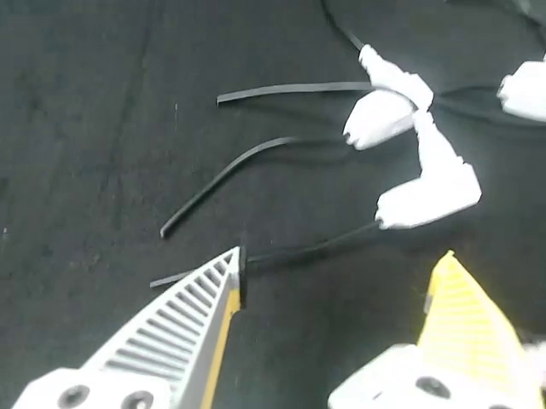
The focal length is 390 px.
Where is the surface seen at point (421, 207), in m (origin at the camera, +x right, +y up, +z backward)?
(0.085, -0.004, -0.209)

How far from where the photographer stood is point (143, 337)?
8.9 centimetres

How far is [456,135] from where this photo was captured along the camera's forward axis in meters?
0.258

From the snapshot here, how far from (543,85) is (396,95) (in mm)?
115

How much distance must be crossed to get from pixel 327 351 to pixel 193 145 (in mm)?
136

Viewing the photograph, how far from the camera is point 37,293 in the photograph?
0.619 feet

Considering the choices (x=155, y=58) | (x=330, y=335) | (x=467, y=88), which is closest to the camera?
(x=330, y=335)

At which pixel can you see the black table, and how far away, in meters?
(85, 128), 0.224 meters

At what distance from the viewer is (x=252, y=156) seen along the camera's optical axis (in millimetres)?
232

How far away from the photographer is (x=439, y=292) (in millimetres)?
93

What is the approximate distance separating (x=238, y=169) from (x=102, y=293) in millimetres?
98

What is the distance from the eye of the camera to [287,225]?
21.9cm

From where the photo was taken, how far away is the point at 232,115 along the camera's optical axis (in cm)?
24.1

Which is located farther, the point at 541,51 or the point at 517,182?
the point at 541,51

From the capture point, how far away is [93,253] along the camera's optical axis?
19.9cm

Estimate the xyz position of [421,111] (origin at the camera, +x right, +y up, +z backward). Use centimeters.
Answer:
(9.1, 5.1, -22.3)

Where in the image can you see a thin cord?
(307, 250)

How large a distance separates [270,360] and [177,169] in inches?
4.49

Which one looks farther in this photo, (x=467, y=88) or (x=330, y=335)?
(x=467, y=88)
